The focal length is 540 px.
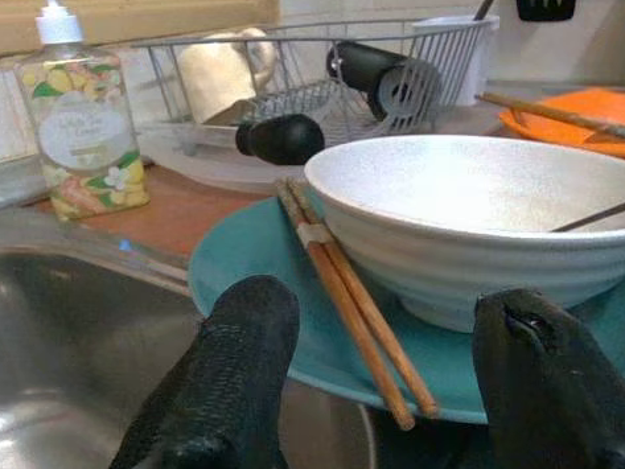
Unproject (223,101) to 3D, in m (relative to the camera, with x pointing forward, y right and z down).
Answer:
(0.544, -0.088, -0.133)

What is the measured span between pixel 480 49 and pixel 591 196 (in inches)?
16.06

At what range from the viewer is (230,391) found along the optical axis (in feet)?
0.213

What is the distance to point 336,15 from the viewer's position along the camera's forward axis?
875mm

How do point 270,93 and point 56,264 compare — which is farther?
point 270,93

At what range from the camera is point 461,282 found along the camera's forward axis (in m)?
0.187

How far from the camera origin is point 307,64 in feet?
2.683

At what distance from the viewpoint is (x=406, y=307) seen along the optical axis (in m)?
0.242

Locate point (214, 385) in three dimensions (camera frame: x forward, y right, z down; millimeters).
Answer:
(66, -12, 19)

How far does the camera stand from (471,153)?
0.305 m

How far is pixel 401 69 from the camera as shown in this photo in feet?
1.805

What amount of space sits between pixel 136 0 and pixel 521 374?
0.633 meters

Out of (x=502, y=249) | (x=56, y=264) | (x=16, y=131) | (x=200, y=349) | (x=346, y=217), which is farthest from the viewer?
(x=16, y=131)

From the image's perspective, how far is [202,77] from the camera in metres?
0.543

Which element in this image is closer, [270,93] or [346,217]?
[346,217]

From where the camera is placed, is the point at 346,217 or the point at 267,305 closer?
the point at 267,305

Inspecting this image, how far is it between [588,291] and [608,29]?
643 millimetres

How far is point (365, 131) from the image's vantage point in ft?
1.804

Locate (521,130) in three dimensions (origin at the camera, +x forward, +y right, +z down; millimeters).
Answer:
(371, 146, -73)

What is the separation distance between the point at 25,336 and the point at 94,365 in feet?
0.183

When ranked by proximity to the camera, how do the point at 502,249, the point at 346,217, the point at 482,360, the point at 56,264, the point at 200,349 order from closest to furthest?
the point at 200,349, the point at 482,360, the point at 502,249, the point at 346,217, the point at 56,264

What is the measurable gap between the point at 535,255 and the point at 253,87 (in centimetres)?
42.8

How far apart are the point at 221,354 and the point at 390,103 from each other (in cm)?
52.0
